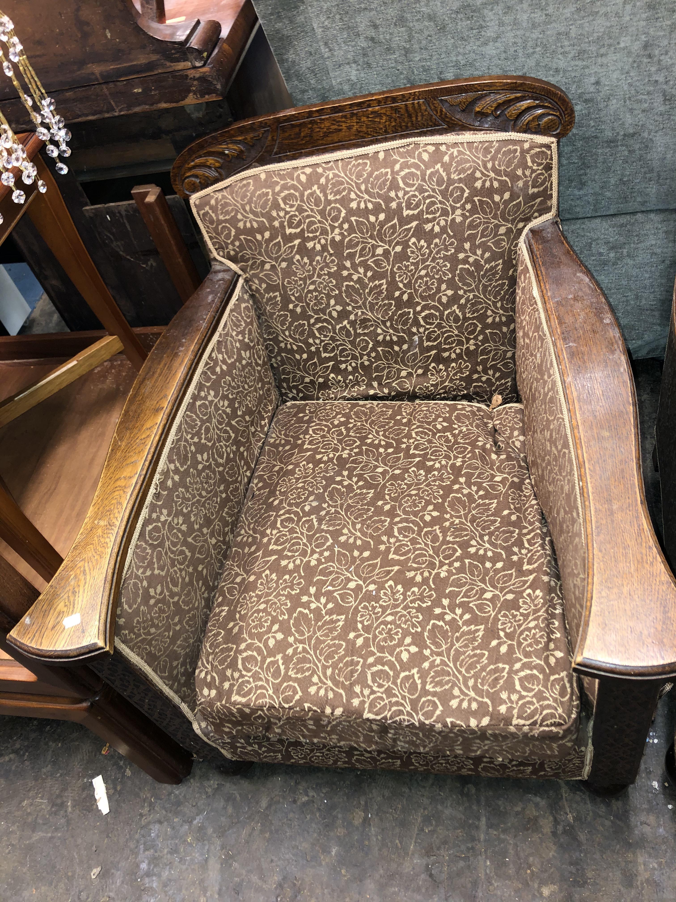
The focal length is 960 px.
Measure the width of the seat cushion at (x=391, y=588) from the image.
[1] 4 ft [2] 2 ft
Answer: [2] 2 ft
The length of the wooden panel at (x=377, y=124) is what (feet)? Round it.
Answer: 2 ft
